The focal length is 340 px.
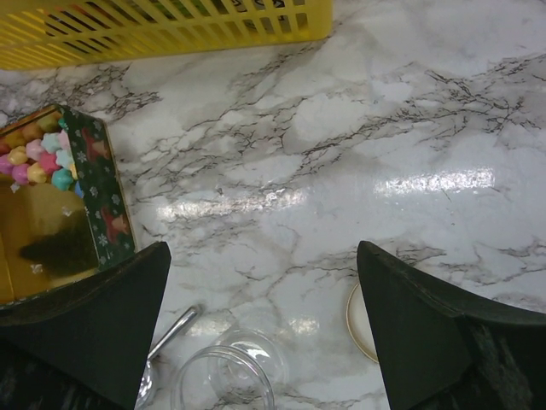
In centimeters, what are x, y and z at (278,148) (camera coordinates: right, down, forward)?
(0.3, -5.5, 31.5)

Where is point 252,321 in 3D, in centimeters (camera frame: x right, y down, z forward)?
(-2.2, 10.8, 31.4)

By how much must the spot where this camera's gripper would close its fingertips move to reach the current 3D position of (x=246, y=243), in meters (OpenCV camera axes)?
(-0.022, 0.015, 0.170)

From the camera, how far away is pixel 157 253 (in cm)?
13.3

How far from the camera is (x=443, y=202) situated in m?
0.278

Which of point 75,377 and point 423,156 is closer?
point 75,377

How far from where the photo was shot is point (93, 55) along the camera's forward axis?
0.340 metres

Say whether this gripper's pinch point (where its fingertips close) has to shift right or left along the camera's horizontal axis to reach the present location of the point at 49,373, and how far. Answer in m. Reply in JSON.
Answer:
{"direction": "left", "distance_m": 0.042}

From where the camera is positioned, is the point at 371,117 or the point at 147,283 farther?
the point at 371,117

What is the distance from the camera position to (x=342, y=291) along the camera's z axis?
0.969ft

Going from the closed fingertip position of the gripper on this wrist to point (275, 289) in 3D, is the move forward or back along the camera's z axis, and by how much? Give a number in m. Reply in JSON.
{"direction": "forward", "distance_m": 0.161}

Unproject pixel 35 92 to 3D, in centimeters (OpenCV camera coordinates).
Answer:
(-28.2, -13.4, 39.0)

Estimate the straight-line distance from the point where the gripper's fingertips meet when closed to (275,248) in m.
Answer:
0.164

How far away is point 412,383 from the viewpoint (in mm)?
89

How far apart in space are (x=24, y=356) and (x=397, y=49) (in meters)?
0.324

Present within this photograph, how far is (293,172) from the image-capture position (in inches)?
12.22

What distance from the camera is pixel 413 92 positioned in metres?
0.288

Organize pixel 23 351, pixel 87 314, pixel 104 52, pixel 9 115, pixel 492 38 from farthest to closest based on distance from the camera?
pixel 9 115 → pixel 104 52 → pixel 492 38 → pixel 87 314 → pixel 23 351

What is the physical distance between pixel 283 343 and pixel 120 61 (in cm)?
33.9

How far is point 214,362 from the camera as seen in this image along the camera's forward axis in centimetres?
32.2

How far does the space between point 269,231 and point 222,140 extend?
0.329ft

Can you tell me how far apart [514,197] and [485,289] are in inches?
3.03

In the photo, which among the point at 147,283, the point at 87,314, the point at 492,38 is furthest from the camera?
the point at 492,38

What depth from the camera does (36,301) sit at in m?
0.085

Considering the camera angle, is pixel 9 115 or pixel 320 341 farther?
pixel 9 115

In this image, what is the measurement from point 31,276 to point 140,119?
22.3 centimetres

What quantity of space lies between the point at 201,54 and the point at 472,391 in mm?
352
